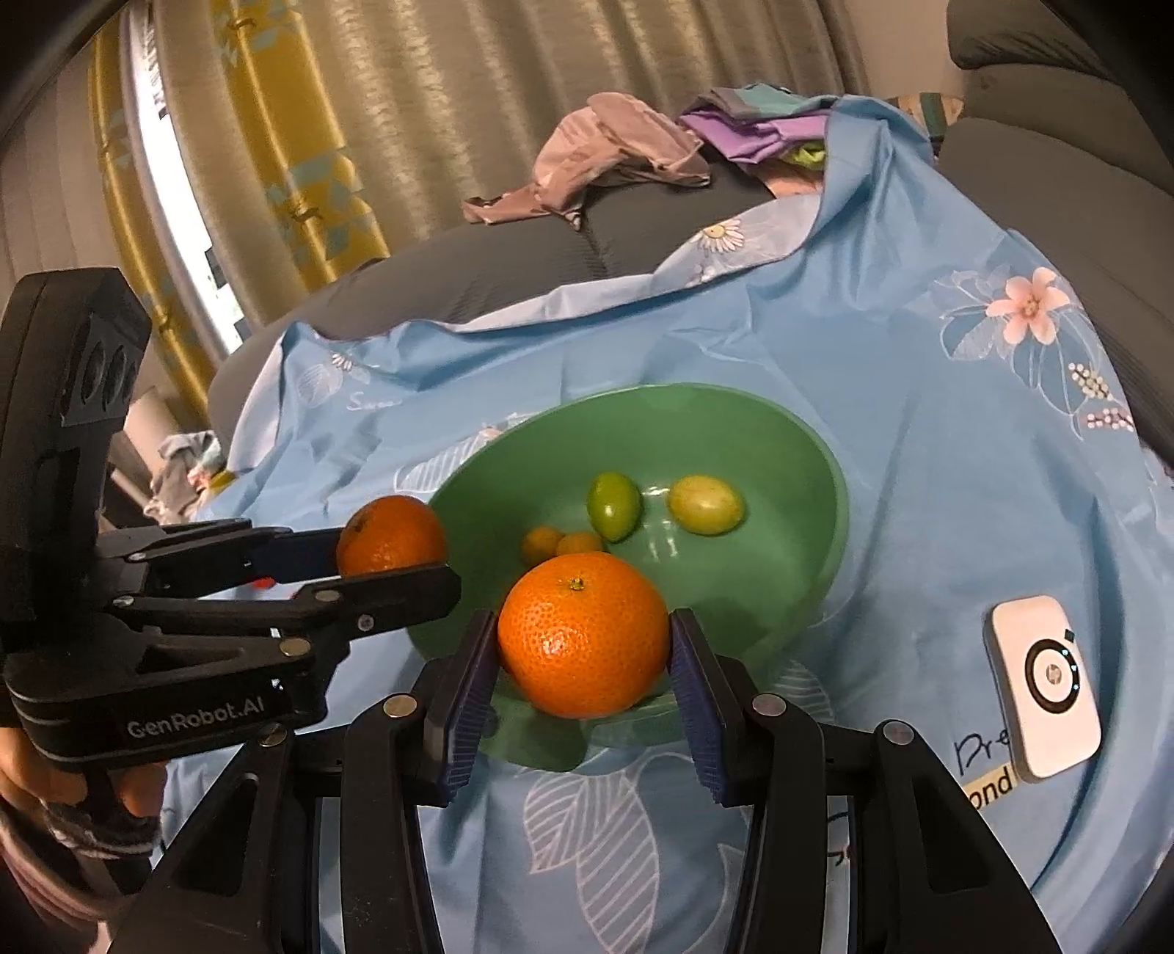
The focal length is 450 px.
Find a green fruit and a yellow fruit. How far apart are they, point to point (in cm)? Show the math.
Green fruit: pixel (613, 498), depth ≈ 27.6 cm
Yellow fruit: pixel (540, 544), depth ≈ 27.4 cm
Gap in the image plane ≈ 5.3 cm
Depth gap = 27.6 − 27.4 = 0.2 cm
Straight-line distance = √(gap in the image plane² + depth gap²) = √(5.3² + 0.2²) = 5.3 cm
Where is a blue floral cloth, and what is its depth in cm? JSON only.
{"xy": [952, 369], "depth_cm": 32.2}
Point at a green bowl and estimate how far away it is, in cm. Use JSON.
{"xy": [756, 584], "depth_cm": 22.6}
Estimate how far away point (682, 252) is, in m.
0.49
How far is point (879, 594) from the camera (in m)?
0.20
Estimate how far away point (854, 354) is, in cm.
37.8
